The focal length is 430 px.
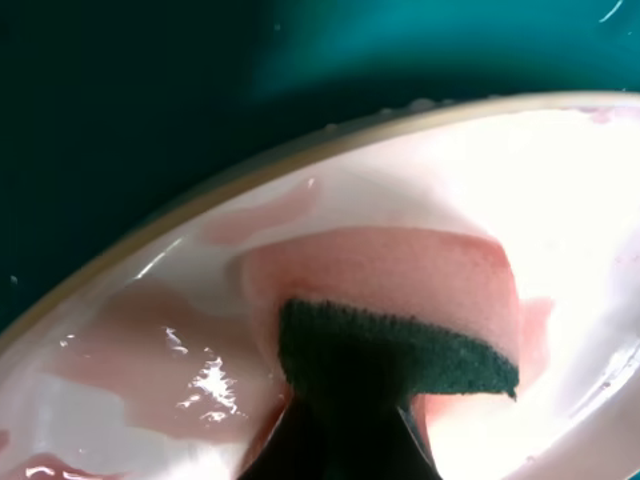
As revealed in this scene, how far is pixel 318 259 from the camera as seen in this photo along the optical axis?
75 millimetres

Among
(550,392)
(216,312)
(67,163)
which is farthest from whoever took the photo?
(550,392)

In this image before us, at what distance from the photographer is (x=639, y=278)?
0.10 meters

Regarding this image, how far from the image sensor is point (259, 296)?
7.7 centimetres

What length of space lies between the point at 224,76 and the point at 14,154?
0.093 ft

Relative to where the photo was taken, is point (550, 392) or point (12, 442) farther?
point (550, 392)

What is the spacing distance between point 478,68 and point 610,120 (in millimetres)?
28

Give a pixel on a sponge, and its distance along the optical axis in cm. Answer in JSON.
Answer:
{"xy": [398, 350], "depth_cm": 7.6}

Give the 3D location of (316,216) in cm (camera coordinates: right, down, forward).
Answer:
(0.0, -0.4, 7.1)

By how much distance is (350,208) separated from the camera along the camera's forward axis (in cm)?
7.1

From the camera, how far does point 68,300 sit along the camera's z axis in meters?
0.07

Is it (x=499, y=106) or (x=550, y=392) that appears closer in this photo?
(x=499, y=106)

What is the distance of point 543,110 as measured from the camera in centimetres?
6.7

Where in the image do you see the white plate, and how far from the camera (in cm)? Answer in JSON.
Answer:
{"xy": [604, 200], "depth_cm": 8.3}

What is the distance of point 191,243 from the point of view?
0.07 m

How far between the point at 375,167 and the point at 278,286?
0.03 m

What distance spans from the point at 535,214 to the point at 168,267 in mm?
67

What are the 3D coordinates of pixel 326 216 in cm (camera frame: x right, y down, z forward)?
(0.1, -0.4, 7.1)

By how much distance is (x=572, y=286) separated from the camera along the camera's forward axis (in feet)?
0.32
